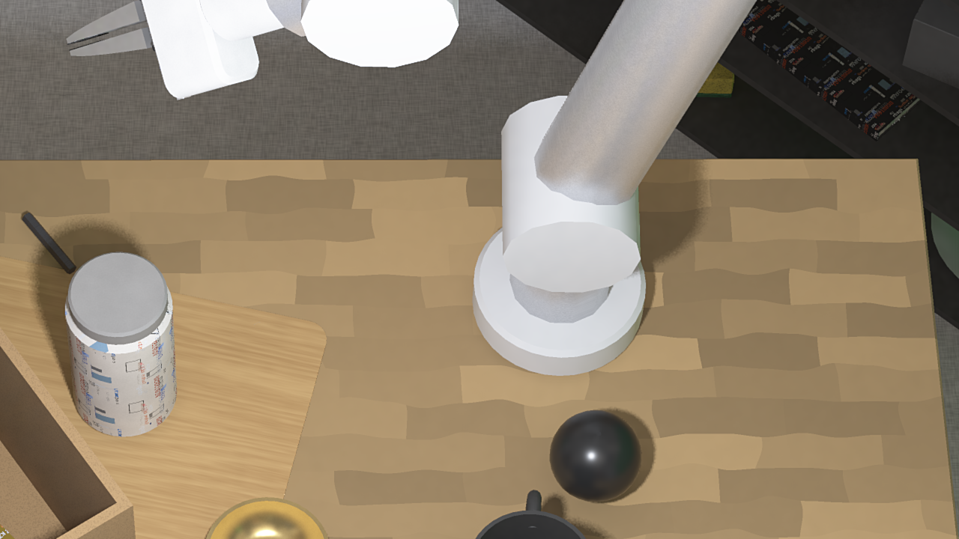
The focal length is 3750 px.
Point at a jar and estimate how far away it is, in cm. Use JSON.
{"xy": [121, 344], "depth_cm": 262.4}
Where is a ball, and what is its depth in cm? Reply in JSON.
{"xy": [596, 456], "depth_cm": 267.4}
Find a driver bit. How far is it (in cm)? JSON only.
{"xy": [49, 243], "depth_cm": 280.9}
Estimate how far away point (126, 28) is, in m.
3.793
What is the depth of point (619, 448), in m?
2.679
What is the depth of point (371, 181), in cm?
286.1
